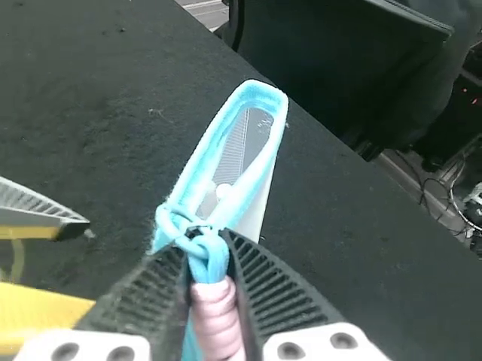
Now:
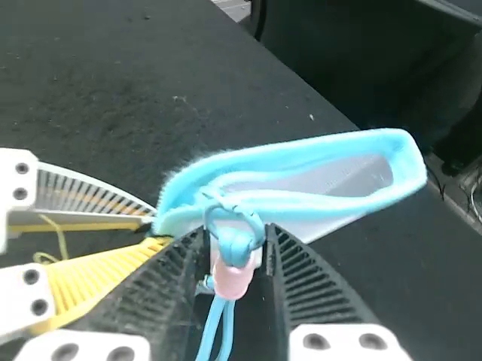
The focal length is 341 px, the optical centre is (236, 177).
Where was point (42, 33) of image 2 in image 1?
[15, 51]
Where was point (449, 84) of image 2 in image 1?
[420, 87]
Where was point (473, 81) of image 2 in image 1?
[443, 83]
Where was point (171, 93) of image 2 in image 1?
[146, 107]
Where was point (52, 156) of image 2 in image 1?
[27, 176]
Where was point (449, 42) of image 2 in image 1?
[418, 47]
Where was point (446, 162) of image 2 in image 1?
[426, 159]
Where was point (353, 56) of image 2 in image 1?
[327, 62]
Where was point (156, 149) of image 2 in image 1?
[132, 164]
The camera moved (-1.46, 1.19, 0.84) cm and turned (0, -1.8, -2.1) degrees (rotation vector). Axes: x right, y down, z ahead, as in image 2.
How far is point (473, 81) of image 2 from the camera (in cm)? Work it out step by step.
Match in image 1: (443, 83)
Lens distortion: small
With the camera's turn undone = (443, 83) rotated by (0, 1.8, 2.1) degrees = (461, 89)
Shift in x = 461 - 473 = -12 px
Pixels from centre = 461 - 236 = 225 px
Depth = (focal length * move right - pixels from centre * move ahead) / shift = (341 * (-1.46) - 225 * 0.84) / (-12) = (-497.86 - 189) / (-12) = -686.86 / (-12) = 57.2 cm
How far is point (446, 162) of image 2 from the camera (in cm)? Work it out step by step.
Match in image 1: (426, 159)
Lens distortion: small
With the camera's turn undone = (426, 159) rotated by (0, 1.8, 2.1) degrees = (441, 166)
Shift in x = 441 - 446 = -5 px, too small to triangulate
Estimated depth ≈ 130.1 cm
